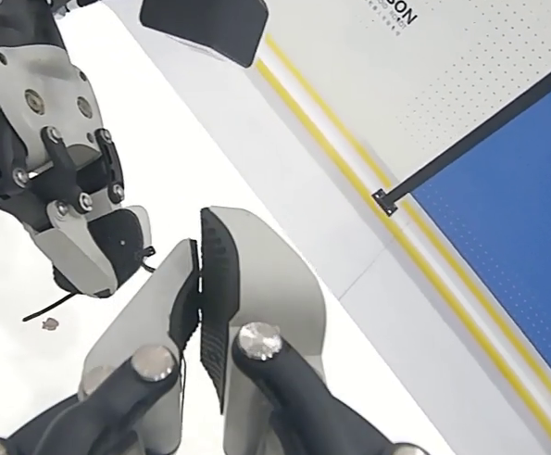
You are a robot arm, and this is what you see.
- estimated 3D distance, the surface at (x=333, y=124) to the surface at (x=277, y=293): 206 centimeters
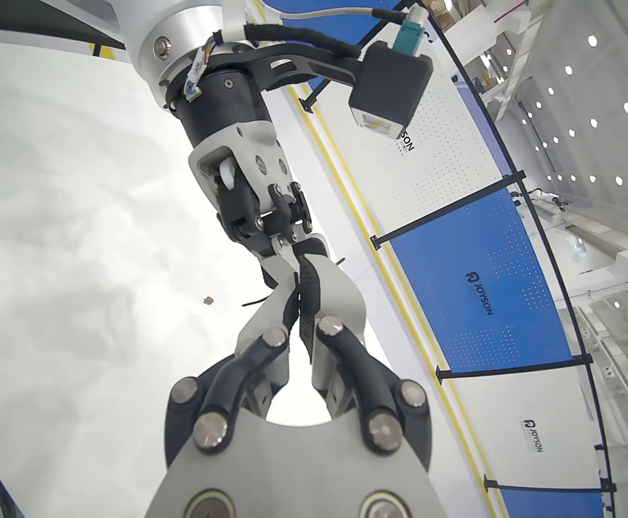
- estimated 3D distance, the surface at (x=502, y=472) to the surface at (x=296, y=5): 463 centimeters
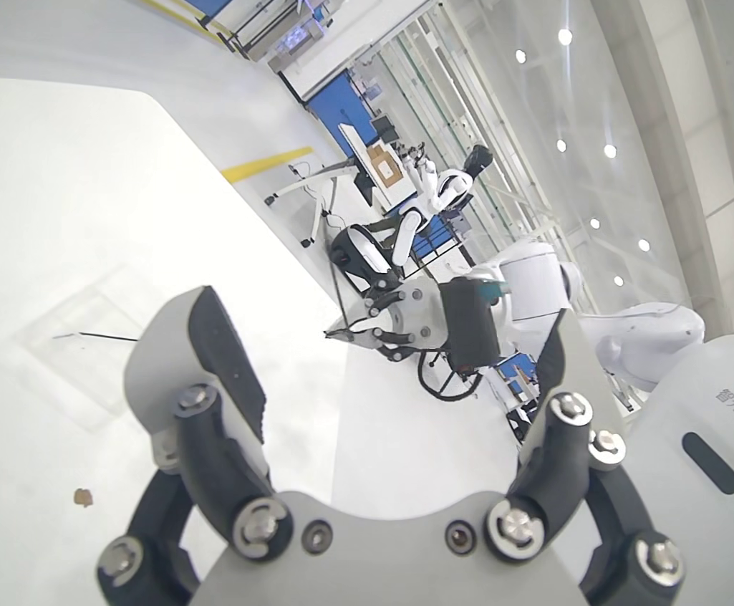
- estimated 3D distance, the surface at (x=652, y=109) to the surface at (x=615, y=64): 70 centimeters
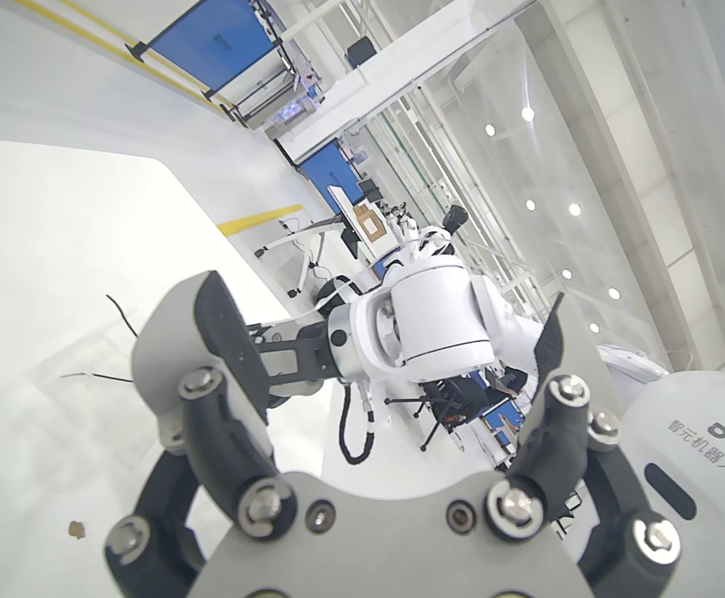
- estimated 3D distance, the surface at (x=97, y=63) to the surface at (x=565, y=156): 500 centimeters
